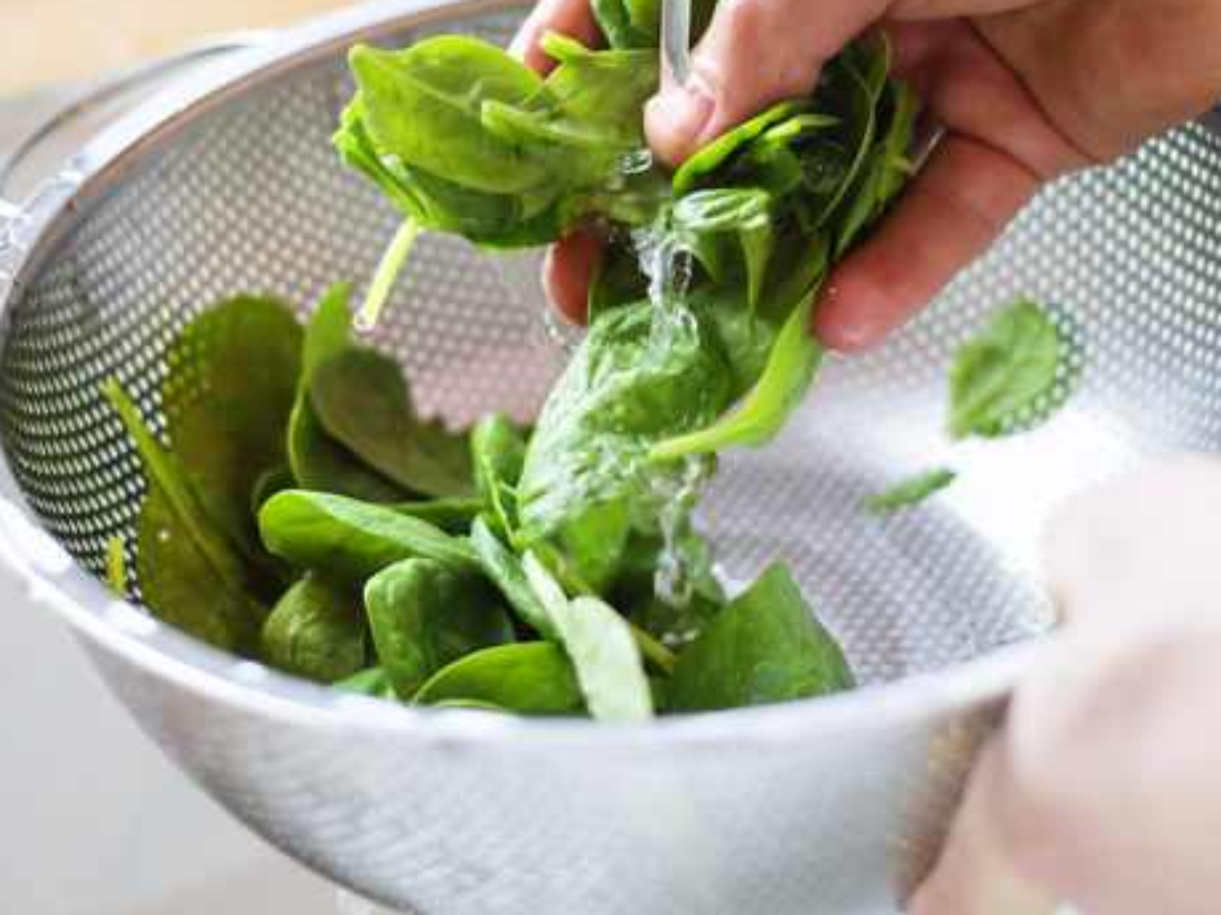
### How far away does the green leafy green at (618,429) sit from the point where this was shot? Answer in metres.
0.451 metres

